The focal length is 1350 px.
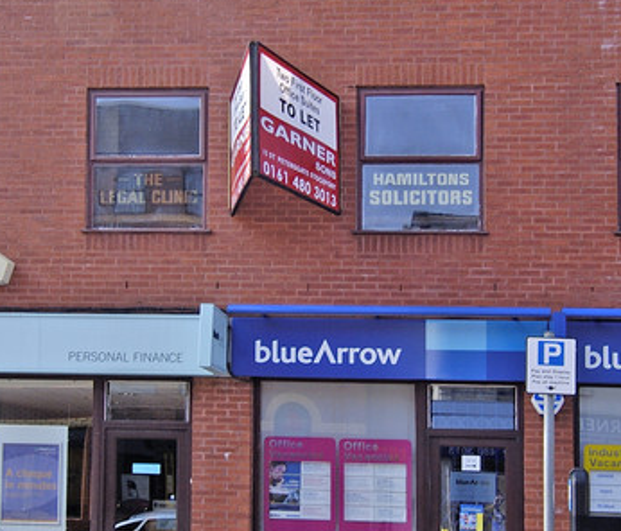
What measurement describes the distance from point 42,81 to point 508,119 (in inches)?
187

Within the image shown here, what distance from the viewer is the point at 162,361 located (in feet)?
43.5

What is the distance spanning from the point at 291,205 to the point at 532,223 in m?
2.36

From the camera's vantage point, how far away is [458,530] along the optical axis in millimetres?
13080

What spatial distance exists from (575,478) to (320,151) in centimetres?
410

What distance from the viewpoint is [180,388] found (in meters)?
13.5

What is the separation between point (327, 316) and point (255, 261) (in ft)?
3.11

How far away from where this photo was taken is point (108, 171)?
13.8 meters

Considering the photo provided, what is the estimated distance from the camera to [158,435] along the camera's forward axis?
13.5 m

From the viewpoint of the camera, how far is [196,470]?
13290mm

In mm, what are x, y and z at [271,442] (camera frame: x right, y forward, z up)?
(-379, 13378, -1738)

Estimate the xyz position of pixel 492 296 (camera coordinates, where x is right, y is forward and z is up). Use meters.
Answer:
(1.76, 13.08, -0.30)

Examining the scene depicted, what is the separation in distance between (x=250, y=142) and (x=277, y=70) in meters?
0.87

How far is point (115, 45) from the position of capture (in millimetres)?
13765

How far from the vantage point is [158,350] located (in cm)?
1324

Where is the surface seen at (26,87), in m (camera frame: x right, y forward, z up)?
(-2.91, 13.85, 1.83)

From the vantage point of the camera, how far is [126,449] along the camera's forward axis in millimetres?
13557

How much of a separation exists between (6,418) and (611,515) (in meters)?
6.45
